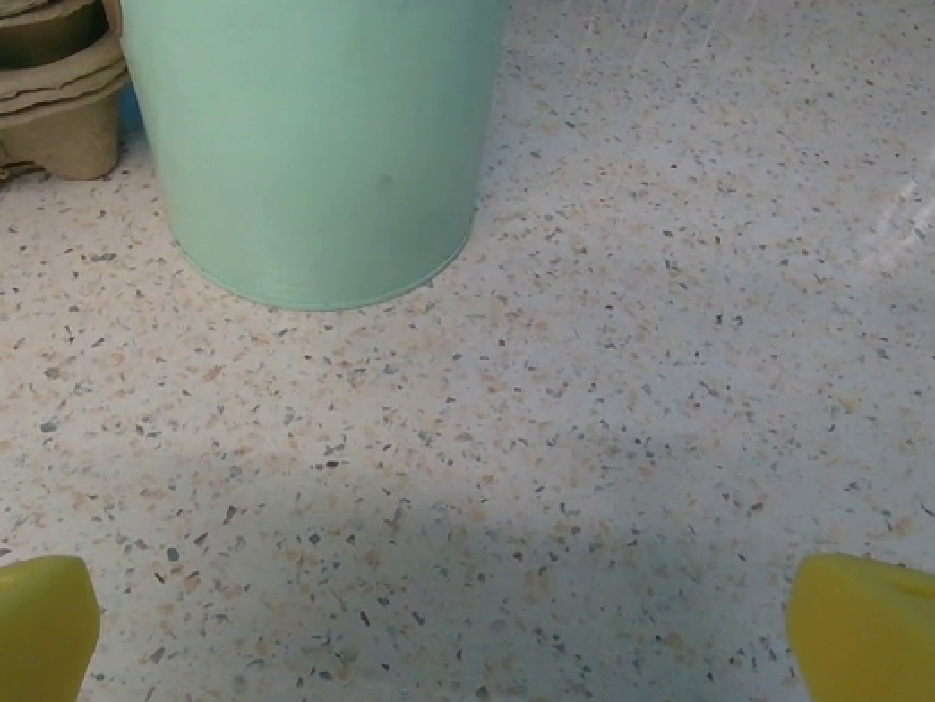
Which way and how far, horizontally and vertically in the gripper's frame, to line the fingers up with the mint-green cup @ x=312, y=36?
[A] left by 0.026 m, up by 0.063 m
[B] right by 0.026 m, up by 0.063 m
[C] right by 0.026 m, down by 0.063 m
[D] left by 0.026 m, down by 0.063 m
[A] left by 0.026 m, up by 0.063 m
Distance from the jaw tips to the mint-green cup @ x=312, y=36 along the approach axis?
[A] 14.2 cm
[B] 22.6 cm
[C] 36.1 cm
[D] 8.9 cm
[D] 8.9 cm
